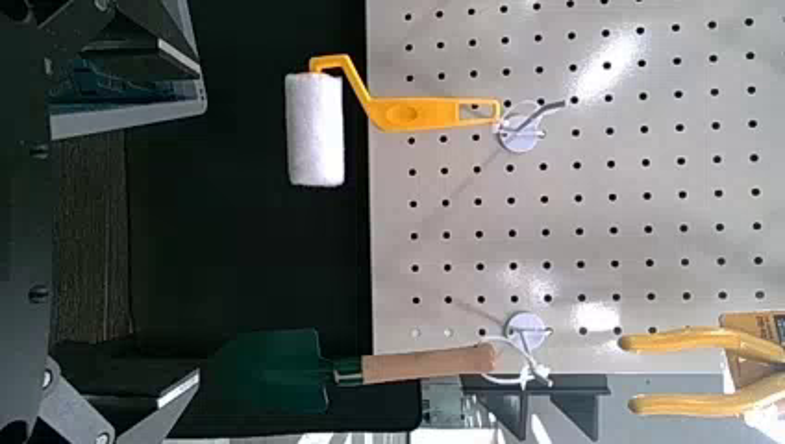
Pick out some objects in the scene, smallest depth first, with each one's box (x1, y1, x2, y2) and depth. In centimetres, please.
1. yellow handled pliers: [618, 327, 785, 418], 26.2 cm
2. green garden trowel: [206, 329, 496, 413], 28.8 cm
3. yellow paint roller: [285, 56, 502, 187], 29.0 cm
4. white pegboard: [367, 0, 785, 374], 34.2 cm
5. metal pegboard hook: [483, 313, 554, 390], 34.7 cm
6. metal pegboard hook: [494, 100, 567, 154], 35.1 cm

